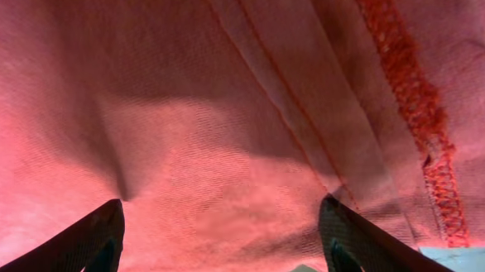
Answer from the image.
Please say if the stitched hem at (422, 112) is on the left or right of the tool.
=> From what I can see, right.
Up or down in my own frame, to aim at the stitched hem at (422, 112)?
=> Up, in the camera frame.
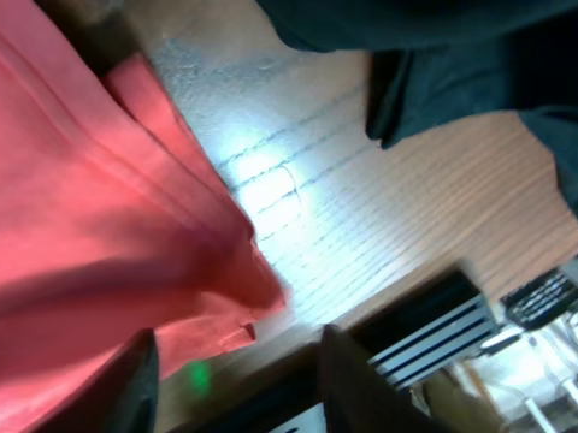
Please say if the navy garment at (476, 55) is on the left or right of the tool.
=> From what I can see, right.
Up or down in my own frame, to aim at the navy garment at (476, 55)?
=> Up, in the camera frame.
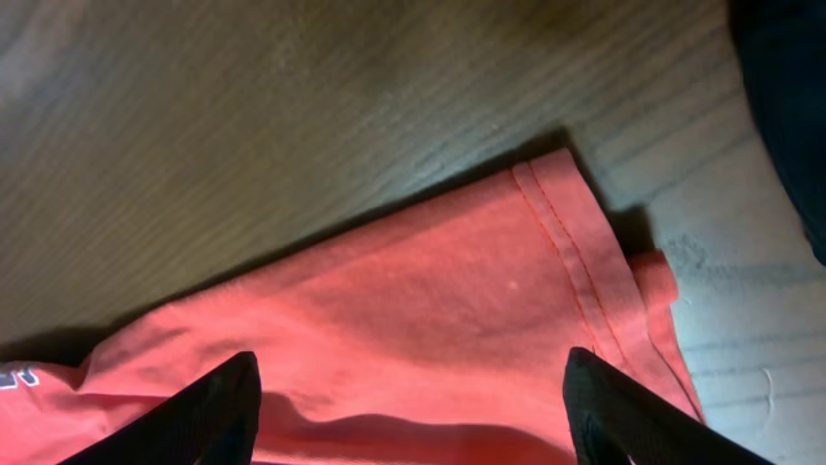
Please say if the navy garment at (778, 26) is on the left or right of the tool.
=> From what I can see, right.
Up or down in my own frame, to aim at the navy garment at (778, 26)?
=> Up, in the camera frame.
